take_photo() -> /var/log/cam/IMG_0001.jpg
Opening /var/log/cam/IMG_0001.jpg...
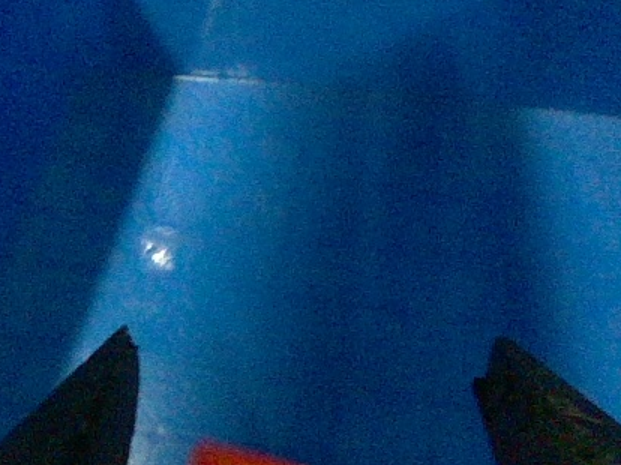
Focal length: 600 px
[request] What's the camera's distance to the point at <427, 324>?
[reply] 256 mm
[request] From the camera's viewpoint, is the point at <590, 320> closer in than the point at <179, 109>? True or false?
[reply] True
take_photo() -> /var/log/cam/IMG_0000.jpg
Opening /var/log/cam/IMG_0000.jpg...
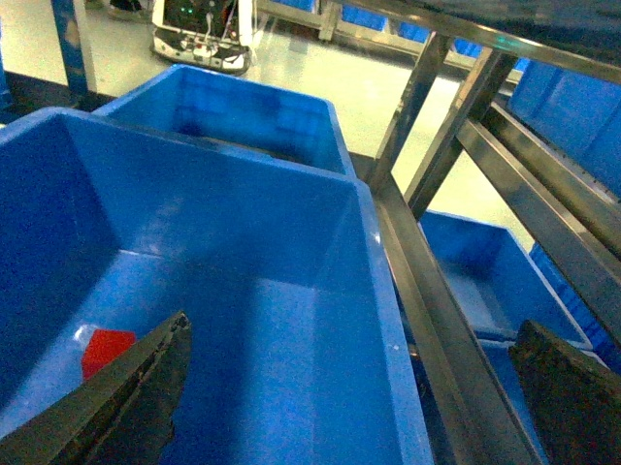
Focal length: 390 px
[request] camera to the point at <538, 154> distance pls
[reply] 612 mm
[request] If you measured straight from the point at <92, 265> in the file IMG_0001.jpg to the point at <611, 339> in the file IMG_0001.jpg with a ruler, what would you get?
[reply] 222 mm
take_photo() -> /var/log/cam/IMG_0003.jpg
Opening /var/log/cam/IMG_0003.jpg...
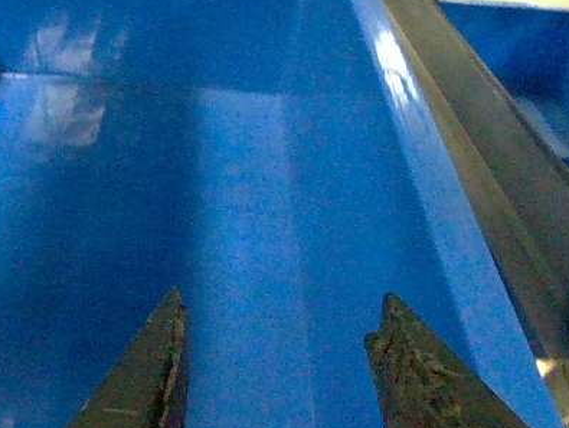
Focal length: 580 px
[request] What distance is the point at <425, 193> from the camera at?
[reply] 206 mm
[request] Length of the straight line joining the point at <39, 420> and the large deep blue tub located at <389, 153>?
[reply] 219 mm
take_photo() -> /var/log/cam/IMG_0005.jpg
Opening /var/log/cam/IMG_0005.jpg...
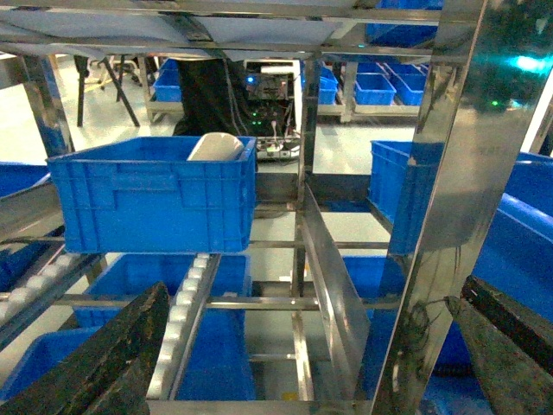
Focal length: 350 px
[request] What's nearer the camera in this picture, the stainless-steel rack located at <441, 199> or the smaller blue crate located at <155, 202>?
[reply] The stainless-steel rack
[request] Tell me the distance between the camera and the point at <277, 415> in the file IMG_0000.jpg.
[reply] 376 mm
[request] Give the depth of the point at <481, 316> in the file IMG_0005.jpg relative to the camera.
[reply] 92 mm
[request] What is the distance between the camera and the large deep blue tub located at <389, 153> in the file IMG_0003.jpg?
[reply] 241 mm
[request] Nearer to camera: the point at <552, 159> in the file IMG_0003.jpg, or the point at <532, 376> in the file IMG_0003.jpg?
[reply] The point at <532, 376> in the file IMG_0003.jpg
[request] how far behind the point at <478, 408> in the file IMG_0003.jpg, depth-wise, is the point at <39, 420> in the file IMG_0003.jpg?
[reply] 215 mm
